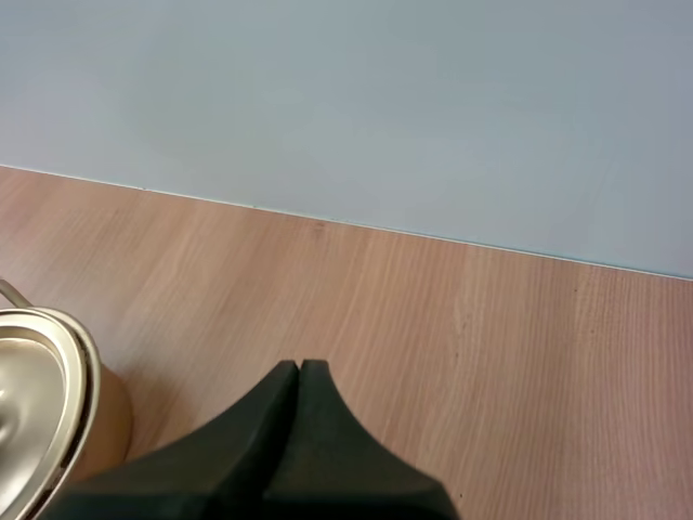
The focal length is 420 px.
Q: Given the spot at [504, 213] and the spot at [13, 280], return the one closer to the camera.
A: the spot at [504, 213]
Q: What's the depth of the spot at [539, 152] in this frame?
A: 24.8 centimetres
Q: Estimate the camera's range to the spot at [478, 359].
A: 29.2 centimetres
